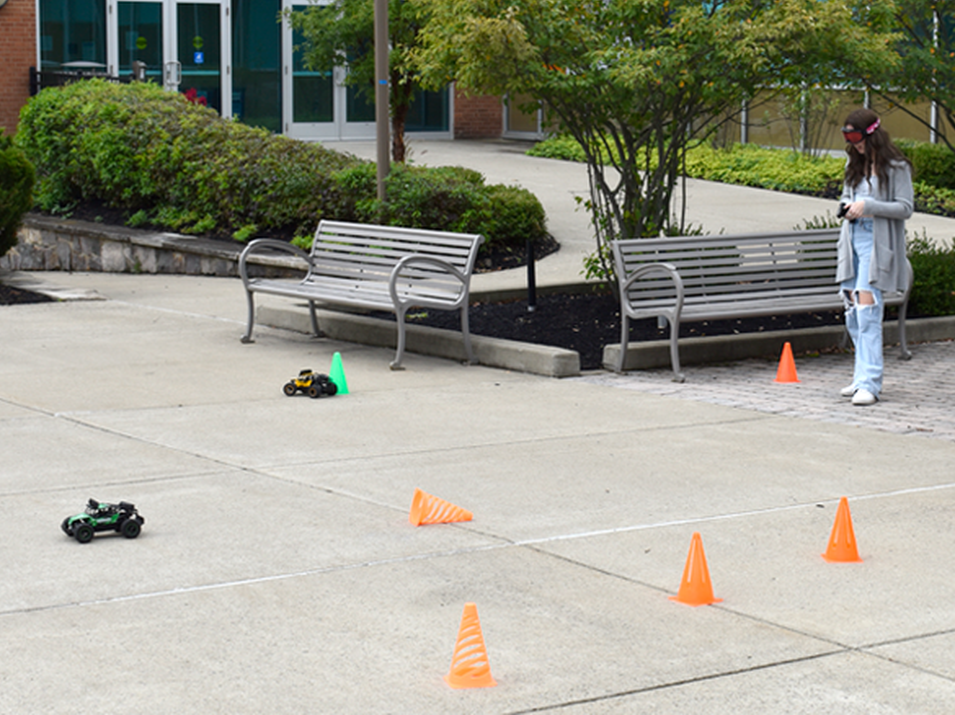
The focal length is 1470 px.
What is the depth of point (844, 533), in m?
5.78
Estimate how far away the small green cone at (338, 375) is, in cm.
953.1
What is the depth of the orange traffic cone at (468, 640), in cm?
443.0
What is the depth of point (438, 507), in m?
6.31
